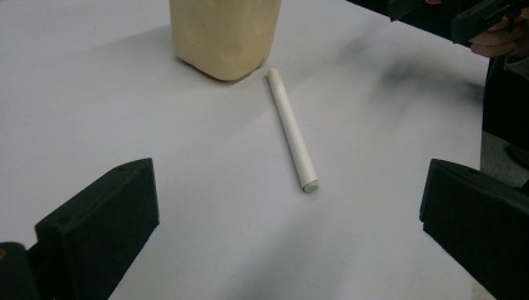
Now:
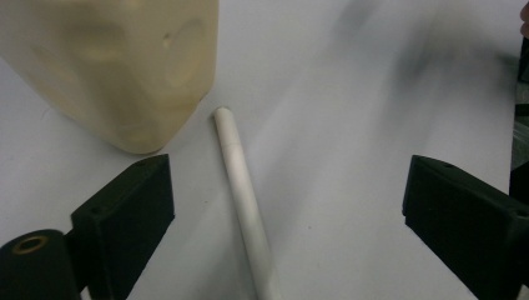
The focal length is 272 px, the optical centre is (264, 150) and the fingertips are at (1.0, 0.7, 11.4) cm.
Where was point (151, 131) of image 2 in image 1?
[236, 57]
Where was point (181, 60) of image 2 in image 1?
[262, 16]
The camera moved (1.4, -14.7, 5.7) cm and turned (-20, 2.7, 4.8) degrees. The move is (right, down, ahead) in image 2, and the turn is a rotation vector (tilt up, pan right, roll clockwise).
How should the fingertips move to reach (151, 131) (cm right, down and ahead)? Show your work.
Same point in image 1: (236, 57)
Lens distortion: small
With the camera's turn undone = (236, 57) rotated by (20, -2.7, -4.8) degrees = (201, -66)
Shift in y = -66 − 131 = -197 px
Pixels from centre = -66 − 150 = -216 px
Depth = (focal length × move down − pixels from centre × move ahead) ÷ shift = (272 × (-14.7) − (-216) × 5.7) ÷ (-197) = (-3998.4 − (-1231.2)) ÷ (-197) = -2767.2 ÷ (-197) = 14.0 cm
Right of the camera = (x − centre x) × depth ÷ focal length = (151 − 264) × 14.0 ÷ 272 = -5.8 cm
Down from the camera = (y − centre y) × depth ÷ focal length = (131 − 150) × 14.0 ÷ 272 = -1.0 cm
From the fingertips = (right, down, depth) − fingertips = (-5.8, -1.0, 14.0) − (1.0, 0.7, 11.4) = (-6.8, -1.7, 2.6) cm
If I closed now, would that point be between the fingertips? no
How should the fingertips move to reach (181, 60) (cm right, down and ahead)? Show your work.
Same point in image 1: (262, 16)
Lens distortion: small
With the camera's turn undone = (262, 16) rotated by (20, -2.7, -4.8) degrees = (227, -133)
Shift in y = -133 − 60 = -193 px
Pixels from centre = -133 − 150 = -283 px
Depth = (focal length × move down − pixels from centre × move ahead) ÷ shift = (272 × (-14.7) − (-283) × 5.7) ÷ (-193) = (-3998.4 − (-1613.1)) ÷ (-193) = -2385.3 ÷ (-193) = 12.4 cm
Right of the camera = (x − centre x) × depth ÷ focal length = (181 − 264) × 12.4 ÷ 272 = -3.8 cm
Down from the camera = (y − centre y) × depth ÷ focal length = (60 − 150) × 12.4 ÷ 272 = -4.1 cm
From the fingertips = (right, down, depth) − fingertips = (-3.8, -4.1, 12.4) − (1.0, 0.7, 11.4) = (-4.8, -4.8, 1.0) cm
If I closed now, would that point be between the fingertips? no
